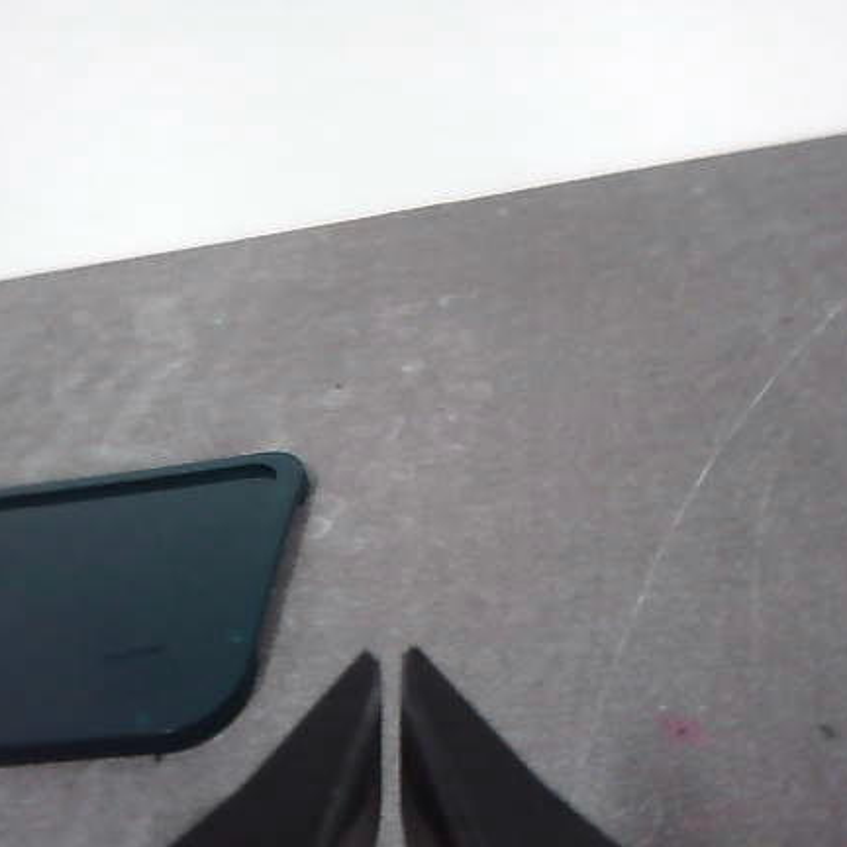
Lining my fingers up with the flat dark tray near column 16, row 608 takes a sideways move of 15 cm left.
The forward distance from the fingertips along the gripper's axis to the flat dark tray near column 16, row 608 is 21 cm.
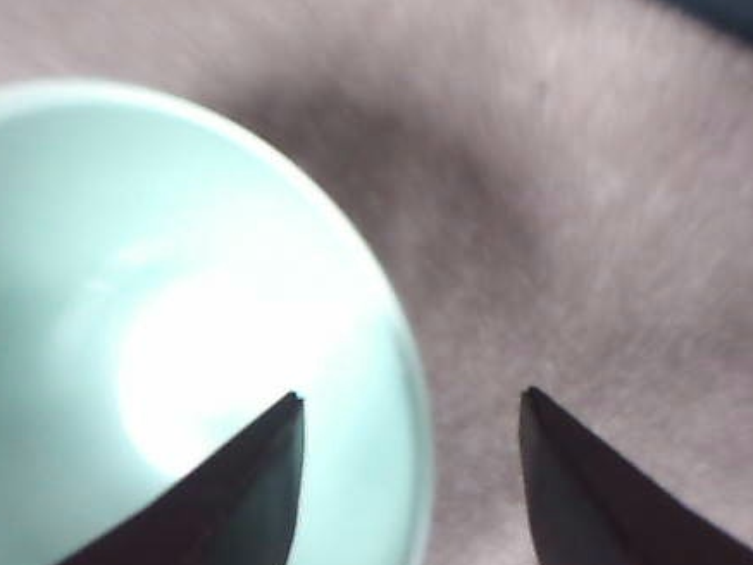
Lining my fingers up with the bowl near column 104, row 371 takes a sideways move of 7 cm left.
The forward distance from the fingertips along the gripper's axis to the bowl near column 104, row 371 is 5 cm.
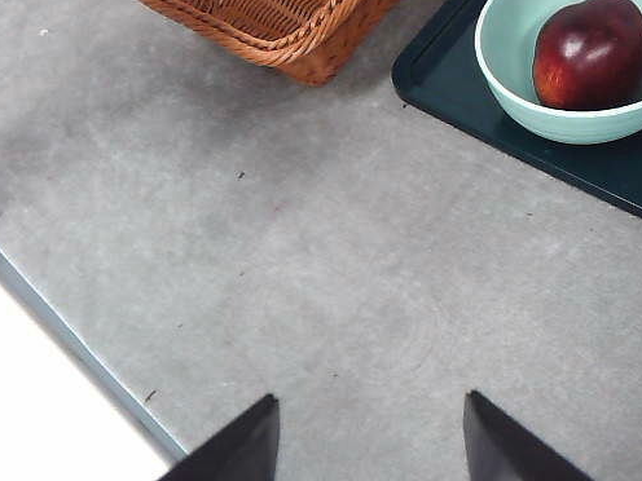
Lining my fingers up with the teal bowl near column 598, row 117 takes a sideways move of 11 cm right.
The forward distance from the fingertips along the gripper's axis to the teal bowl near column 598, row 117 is 19 cm.
